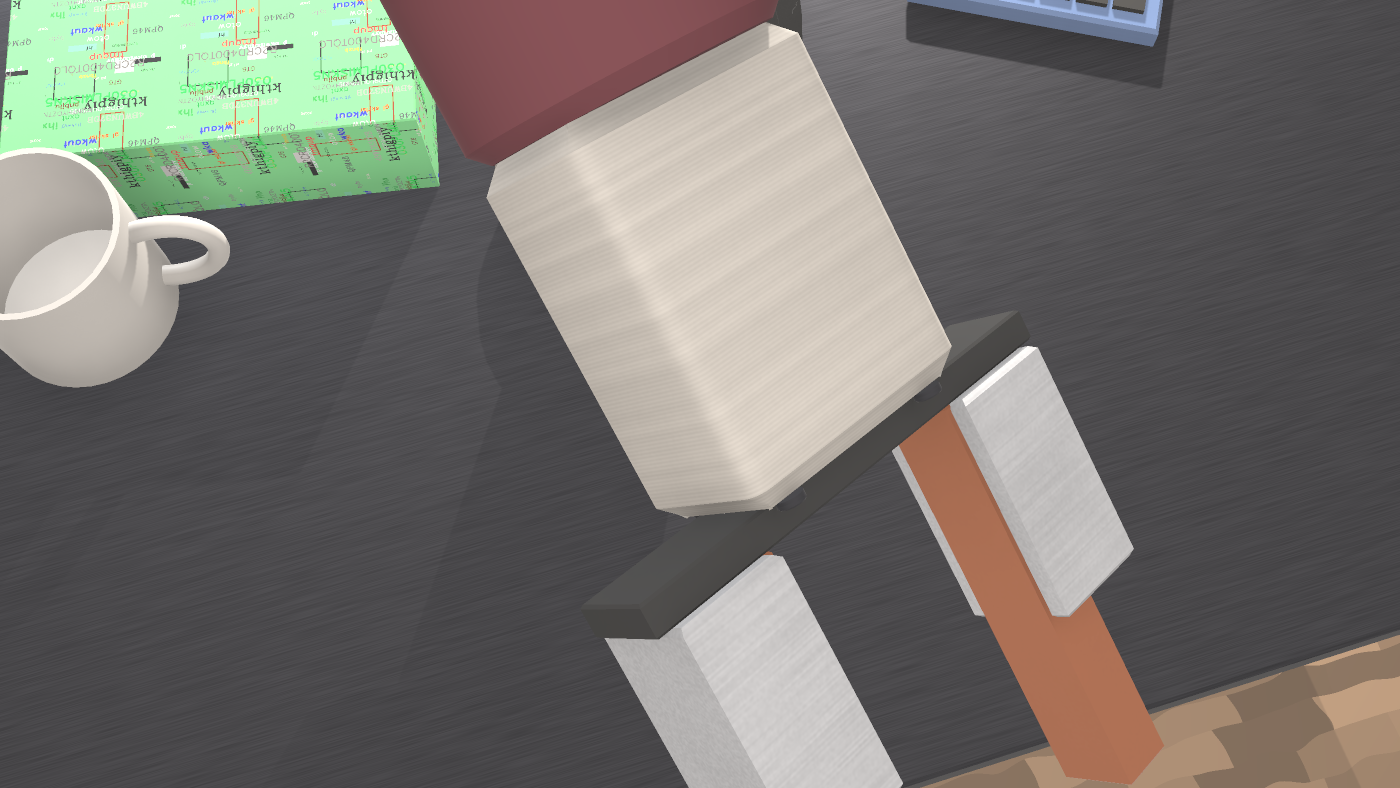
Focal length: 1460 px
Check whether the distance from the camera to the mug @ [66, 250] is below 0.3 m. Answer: No
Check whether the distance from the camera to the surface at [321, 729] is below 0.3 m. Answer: No
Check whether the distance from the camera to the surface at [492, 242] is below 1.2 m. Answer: Yes
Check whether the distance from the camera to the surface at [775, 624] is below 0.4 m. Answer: Yes
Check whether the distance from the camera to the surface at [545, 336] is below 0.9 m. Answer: Yes
